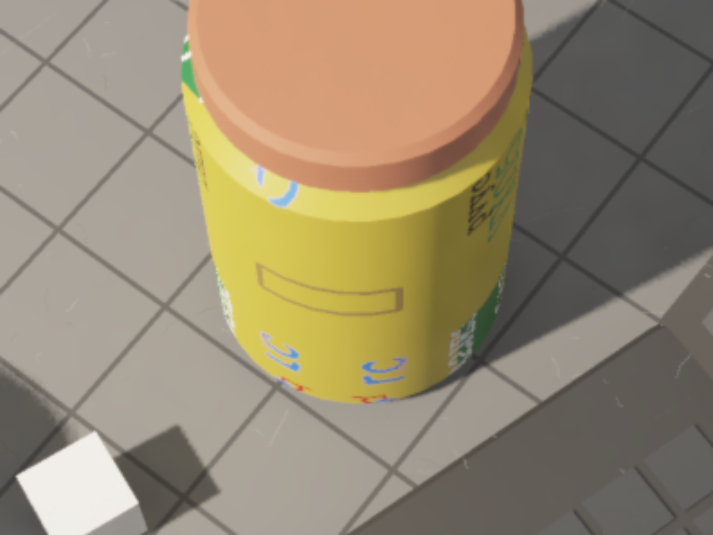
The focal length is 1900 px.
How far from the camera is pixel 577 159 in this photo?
517mm

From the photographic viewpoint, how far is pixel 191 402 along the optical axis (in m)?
0.488

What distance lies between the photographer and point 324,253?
1.324ft

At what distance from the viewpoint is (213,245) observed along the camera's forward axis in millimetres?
452

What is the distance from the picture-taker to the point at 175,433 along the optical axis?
484mm

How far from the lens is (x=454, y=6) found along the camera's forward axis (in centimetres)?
38.7

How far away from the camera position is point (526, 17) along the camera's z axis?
1.761 feet

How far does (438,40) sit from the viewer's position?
15.10 inches

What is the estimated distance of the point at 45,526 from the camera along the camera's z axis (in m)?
0.454
